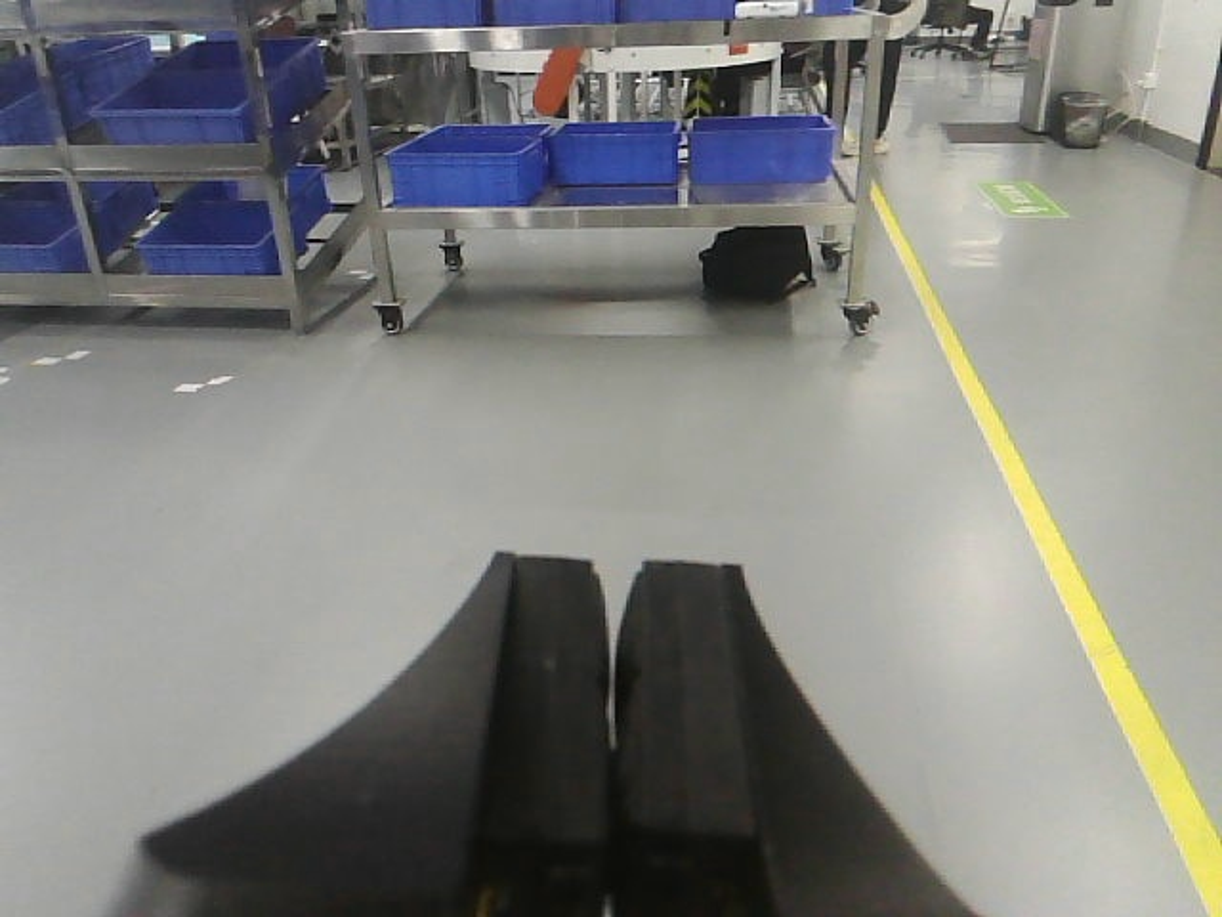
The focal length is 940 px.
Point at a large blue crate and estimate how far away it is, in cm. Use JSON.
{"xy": [787, 148], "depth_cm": 282.9}
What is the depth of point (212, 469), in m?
2.07
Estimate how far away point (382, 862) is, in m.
0.06
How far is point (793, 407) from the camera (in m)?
2.28
